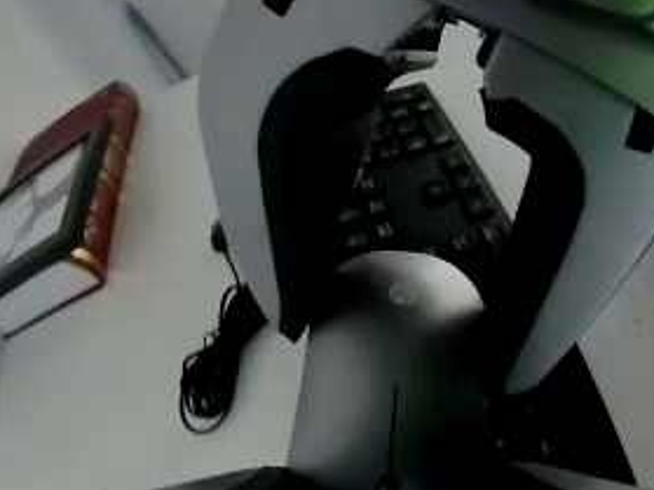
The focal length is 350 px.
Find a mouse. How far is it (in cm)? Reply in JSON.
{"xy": [387, 425], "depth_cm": 7.4}
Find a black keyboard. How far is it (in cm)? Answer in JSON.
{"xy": [409, 162], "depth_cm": 23.2}
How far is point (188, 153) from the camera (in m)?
0.311
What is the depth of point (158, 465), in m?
0.197
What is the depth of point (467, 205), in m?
0.207
